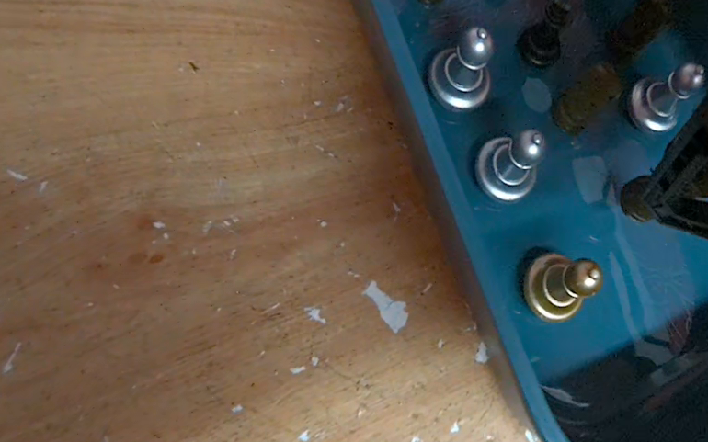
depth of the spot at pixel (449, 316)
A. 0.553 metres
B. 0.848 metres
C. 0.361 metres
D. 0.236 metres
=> D.
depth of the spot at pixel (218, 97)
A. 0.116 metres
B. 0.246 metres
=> B.
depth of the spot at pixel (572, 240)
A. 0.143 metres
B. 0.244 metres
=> B.
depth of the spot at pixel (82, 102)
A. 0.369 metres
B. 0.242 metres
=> B.
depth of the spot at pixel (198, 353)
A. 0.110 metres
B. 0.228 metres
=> B.
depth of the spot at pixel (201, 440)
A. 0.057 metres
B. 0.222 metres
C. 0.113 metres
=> B.
